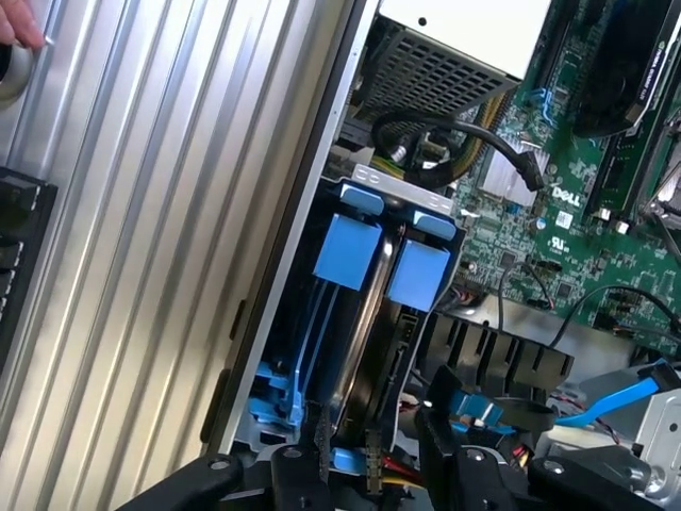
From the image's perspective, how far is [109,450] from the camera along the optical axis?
1.034 feet

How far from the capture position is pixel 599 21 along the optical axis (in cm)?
32.0

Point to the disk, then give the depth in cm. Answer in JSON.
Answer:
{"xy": [364, 341], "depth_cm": 17.9}

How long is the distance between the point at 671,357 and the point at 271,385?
375mm

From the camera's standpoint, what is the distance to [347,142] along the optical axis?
0.179 meters

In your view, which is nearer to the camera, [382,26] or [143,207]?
[382,26]

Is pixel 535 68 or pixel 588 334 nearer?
pixel 535 68

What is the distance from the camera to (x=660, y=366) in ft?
0.753

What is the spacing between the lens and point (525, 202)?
31.8 centimetres

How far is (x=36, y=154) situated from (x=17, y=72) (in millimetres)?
52

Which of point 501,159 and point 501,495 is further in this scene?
point 501,159

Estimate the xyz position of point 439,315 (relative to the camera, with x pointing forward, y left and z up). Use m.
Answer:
(0.247, -0.059, -0.033)

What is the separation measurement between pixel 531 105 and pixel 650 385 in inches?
8.30

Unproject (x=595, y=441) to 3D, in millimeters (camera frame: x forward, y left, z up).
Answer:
(259, -160, -113)

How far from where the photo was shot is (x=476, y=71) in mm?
166

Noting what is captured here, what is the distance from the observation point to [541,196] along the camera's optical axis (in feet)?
1.077

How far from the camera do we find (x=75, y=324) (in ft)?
0.989

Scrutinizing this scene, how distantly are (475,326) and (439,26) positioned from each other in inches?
6.60
